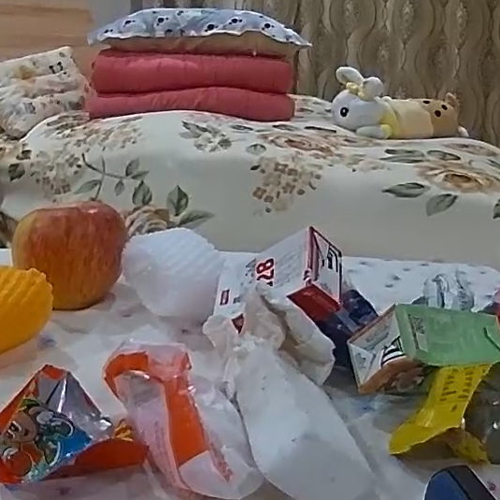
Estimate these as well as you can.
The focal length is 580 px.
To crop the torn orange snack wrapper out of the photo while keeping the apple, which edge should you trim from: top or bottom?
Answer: bottom
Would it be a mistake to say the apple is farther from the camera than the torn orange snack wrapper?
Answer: no
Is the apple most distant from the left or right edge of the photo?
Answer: right
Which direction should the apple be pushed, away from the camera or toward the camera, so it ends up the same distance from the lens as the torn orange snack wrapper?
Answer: toward the camera
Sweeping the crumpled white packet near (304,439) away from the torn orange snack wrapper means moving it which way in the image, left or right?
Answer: right
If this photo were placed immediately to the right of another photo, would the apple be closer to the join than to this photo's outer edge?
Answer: yes
